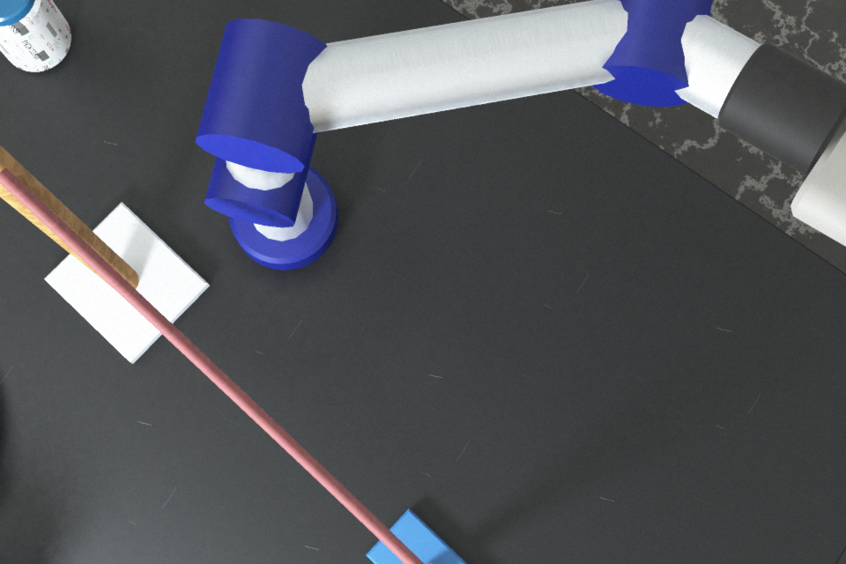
Out of the point at column 256, row 203 and the point at column 603, row 234, which one is the farther away?
Answer: The point at column 603, row 234.
depth of the point at column 312, row 225
Round it.
Answer: About 4 ft.
The point at column 77, row 284 — depth? Round it.
Answer: About 4 ft.
depth of the point at column 152, row 459
Round it.
Answer: About 4 ft.
